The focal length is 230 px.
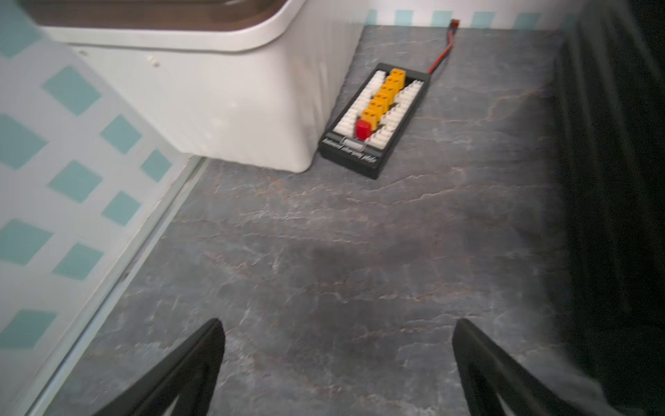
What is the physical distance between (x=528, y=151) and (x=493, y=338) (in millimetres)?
168

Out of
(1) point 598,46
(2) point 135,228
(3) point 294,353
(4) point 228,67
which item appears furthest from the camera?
(2) point 135,228

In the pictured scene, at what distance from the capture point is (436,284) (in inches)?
6.85

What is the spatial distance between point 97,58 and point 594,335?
368mm

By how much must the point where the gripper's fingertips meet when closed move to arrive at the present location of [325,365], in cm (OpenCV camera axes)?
(-0.6, 5.1, 6.1)

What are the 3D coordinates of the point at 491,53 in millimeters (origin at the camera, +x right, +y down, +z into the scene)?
(203, -181, 299)

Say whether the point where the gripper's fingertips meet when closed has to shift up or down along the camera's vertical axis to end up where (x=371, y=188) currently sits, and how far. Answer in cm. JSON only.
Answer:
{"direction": "up", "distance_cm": 6.4}

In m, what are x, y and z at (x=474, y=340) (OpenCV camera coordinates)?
(0.049, 0.045, 0.081)

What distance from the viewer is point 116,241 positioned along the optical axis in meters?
0.252

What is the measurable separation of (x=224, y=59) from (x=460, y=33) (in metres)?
0.339

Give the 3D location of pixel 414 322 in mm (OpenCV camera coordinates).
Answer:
(56, 78, 163)

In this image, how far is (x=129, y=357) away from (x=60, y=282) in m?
0.120

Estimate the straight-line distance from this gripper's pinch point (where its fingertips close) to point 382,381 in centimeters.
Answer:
8.4

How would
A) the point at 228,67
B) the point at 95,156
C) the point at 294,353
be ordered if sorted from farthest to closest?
the point at 95,156
the point at 294,353
the point at 228,67

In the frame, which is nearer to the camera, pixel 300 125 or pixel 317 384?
pixel 317 384

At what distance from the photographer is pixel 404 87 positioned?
26.7 cm

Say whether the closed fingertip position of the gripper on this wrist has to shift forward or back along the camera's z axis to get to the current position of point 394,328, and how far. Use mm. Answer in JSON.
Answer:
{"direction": "forward", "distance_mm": 68}

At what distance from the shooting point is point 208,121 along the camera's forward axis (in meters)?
0.194

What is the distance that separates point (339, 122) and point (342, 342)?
188 millimetres

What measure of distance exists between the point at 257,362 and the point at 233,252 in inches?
3.27

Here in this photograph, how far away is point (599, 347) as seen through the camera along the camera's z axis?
13.6 cm

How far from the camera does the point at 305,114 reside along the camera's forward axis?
19.3cm

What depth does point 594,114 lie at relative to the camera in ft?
0.555

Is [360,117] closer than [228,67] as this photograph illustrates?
No

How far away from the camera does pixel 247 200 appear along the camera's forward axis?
226 millimetres

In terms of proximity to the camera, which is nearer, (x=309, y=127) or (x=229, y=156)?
(x=309, y=127)

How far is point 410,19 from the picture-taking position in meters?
0.375
